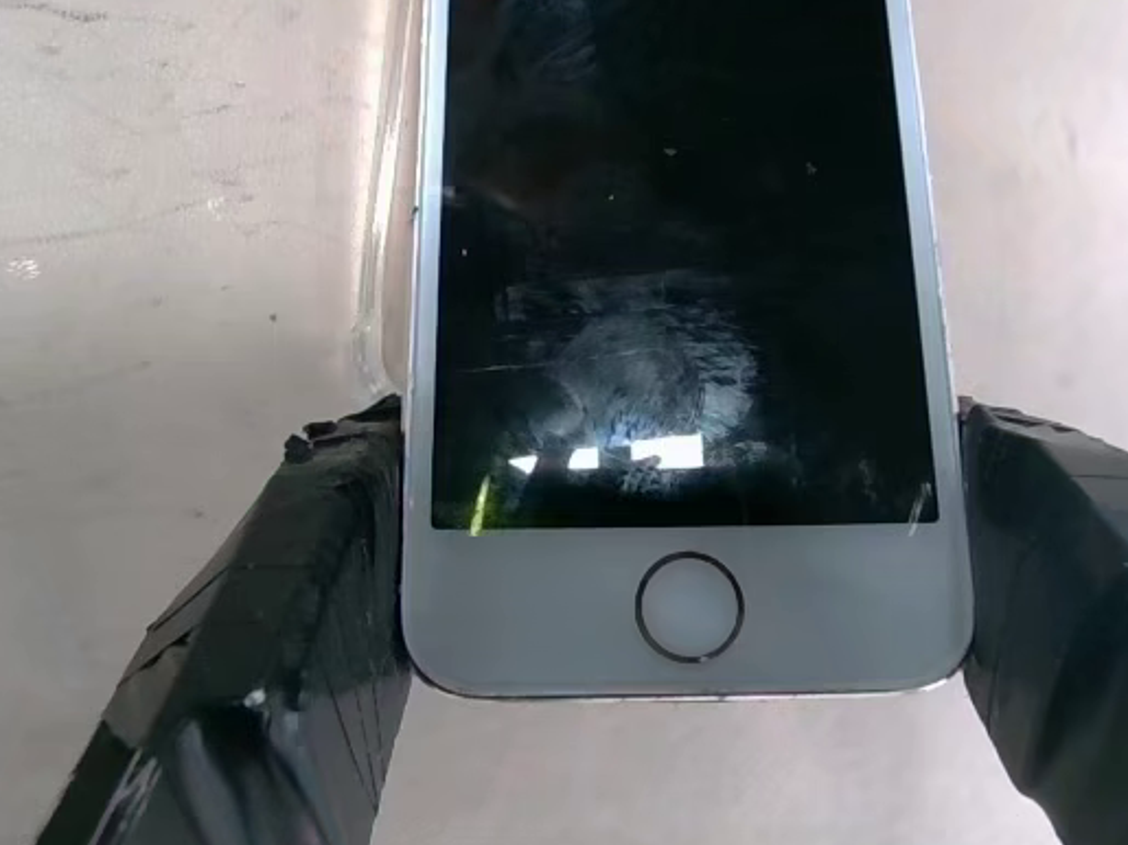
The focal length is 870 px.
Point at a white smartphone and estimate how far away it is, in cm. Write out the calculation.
Position in the image: (686, 469)
Edges: (417, 267), (936, 267)
Apparent size = 936 − 417 = 519 px
Physical size ≈ 5.3 cm
Depth = focal length × physical size / apparent size = 870 × 5.3 / 519 = 8.9 cm
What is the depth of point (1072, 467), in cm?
7.4
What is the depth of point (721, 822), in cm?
10.8
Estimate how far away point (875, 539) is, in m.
0.08
